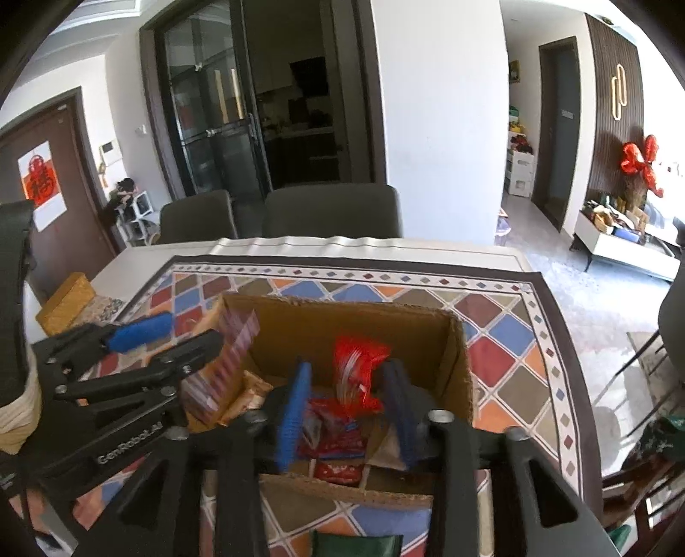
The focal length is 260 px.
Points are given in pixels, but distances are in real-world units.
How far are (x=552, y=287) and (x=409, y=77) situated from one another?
1.57 meters

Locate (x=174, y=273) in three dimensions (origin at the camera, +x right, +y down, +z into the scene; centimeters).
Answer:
(-46.2, -6.0, 60.1)

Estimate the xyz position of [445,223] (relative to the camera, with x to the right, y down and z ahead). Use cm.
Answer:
(52.0, -37.9, 128.1)

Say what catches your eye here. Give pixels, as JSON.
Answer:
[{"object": "red packet", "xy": [358, 371]}, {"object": "dark green packet", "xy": [355, 544]}]

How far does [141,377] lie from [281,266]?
48.1 centimetres

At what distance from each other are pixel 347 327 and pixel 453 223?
124.7cm

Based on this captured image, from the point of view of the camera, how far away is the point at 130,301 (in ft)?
1.74

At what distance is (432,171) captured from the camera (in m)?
1.12

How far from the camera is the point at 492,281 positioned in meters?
0.45

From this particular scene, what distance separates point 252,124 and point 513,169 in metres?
2.94

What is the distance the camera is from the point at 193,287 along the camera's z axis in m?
0.54

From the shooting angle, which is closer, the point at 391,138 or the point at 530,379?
the point at 530,379

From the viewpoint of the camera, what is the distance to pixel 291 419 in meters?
0.08

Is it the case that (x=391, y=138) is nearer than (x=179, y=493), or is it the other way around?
(x=179, y=493)

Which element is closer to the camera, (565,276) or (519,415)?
(519,415)

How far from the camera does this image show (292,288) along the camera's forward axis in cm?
49.2

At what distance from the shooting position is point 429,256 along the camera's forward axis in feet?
1.74

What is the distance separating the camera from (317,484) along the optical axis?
11.6 centimetres
